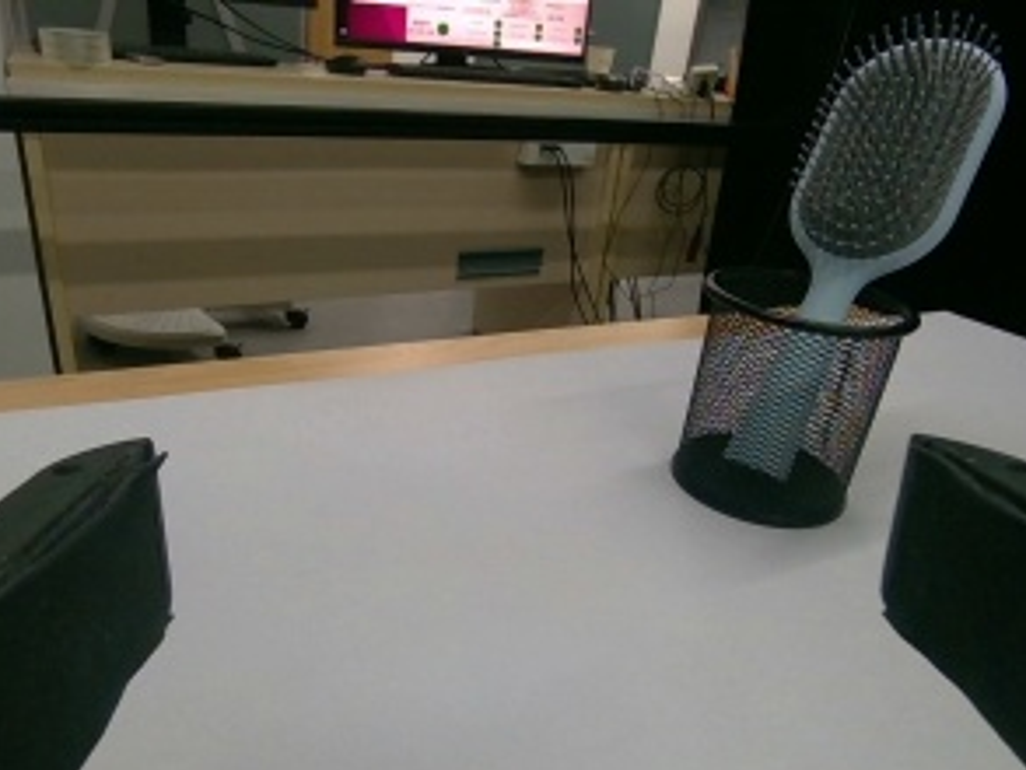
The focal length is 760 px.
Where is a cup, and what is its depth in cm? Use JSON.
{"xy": [793, 376], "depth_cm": 31.5}
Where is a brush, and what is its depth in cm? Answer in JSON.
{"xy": [919, 92], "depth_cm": 33.8}
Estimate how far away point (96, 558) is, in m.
0.074
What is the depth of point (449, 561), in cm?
30.6
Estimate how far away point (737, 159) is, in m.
1.536
